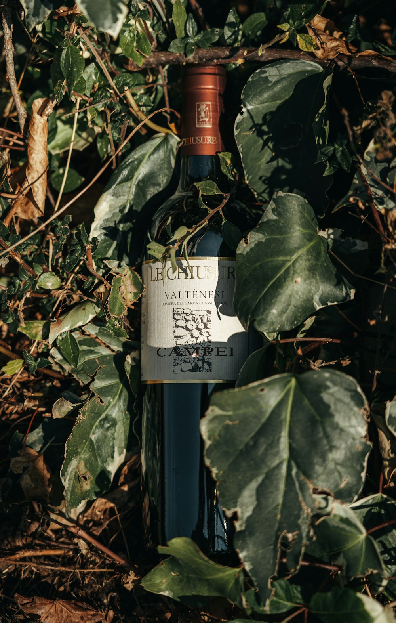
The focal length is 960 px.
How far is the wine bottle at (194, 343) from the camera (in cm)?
60.4
